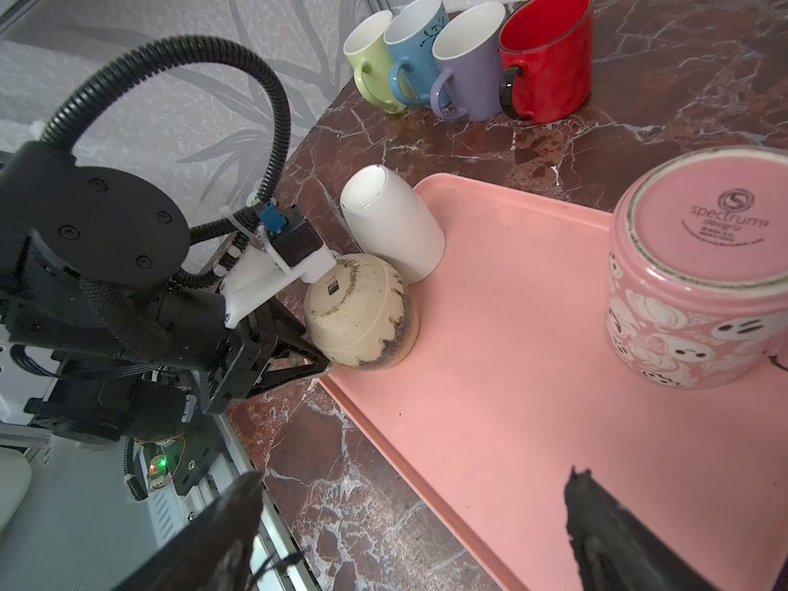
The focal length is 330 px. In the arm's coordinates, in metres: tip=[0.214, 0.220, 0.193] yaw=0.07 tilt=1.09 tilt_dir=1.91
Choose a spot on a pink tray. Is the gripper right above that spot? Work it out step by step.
Pink tray: at (512, 399)
Going straight down, the gripper lands at: (530, 508)
Gap right in the image ≈ -0.001 m
Gap up in the image ≈ 0.071 m
Image right, in the arm's axes = (cos(yaw), sin(yaw)) = (cos(0.07), sin(0.07)) = (0.998, 0.070)
Image up, in the arm's axes = (-sin(yaw), cos(yaw)) = (-0.070, 0.998)
Move = gap right × image right + gap up × image up = -0.001 × (0.998, 0.070) + 0.071 × (-0.070, 0.998) = (-0.006, 0.071) m
New position = tip + move = (0.214, 0.220) + (-0.006, 0.071) = (0.208, 0.291) m
Distance to move = √((-0.006)² + 0.071²) = 0.071 m
Lined up (within 0.02 m)? 0.071 ≥ 0.02, so no
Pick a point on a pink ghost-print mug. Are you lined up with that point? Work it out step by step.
Pink ghost-print mug: at (738, 228)
Going straight down, the gripper lands at: (530, 508)
Gap right in the image ≈ 0.127 m
Gap up in the image ≈ 0.096 m
Image right, in the arm's axes = (cos(yaw), sin(yaw)) = (cos(0.07), sin(0.07)) = (0.998, 0.070)
Image up, in the arm's axes = (-sin(yaw), cos(yaw)) = (-0.070, 0.998)
Move = gap right × image right + gap up × image up = 0.127 × (0.998, 0.070) + 0.096 × (-0.070, 0.998) = (0.120, 0.105) m
New position = tip + move = (0.214, 0.220) + (0.120, 0.105) = (0.334, 0.325) m
Distance to move = √(0.120² + 0.105²) = 0.159 m
Lined up (within 0.02 m)? 0.159 ≥ 0.02, so no
